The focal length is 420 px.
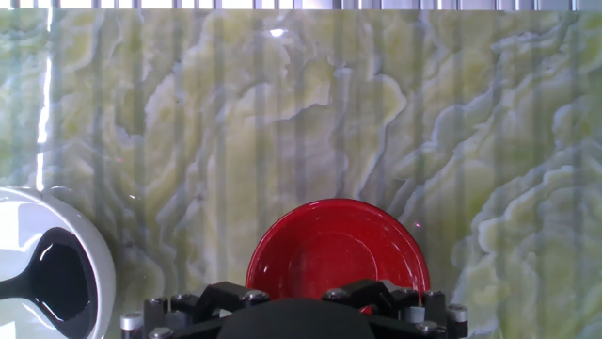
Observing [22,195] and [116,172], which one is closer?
[22,195]

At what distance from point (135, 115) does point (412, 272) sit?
0.303 metres

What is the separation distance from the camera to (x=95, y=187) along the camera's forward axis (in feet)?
1.382

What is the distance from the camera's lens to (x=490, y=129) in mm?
429

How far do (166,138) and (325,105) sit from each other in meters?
0.162

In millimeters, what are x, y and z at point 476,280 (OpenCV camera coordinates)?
(173, 115, 428)

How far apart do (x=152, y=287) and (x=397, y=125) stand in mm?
292

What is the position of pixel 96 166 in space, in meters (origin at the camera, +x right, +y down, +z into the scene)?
(-0.205, 0.001, 0.422)

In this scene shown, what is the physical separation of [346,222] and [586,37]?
0.310 m

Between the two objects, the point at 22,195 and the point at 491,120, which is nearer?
the point at 22,195

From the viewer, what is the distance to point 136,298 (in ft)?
1.385

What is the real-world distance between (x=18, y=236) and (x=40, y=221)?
0.101 ft

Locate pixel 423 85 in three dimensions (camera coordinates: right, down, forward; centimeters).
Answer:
(12.1, -8.0, 42.8)

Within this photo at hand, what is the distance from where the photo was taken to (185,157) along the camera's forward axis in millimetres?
423

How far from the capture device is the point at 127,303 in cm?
42.2

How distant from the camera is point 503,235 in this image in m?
0.428

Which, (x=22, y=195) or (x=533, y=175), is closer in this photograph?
(x=22, y=195)

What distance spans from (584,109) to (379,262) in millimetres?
259

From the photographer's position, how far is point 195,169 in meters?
0.424

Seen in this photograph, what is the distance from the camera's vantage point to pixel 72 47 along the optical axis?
42.1 cm

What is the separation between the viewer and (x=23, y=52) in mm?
420
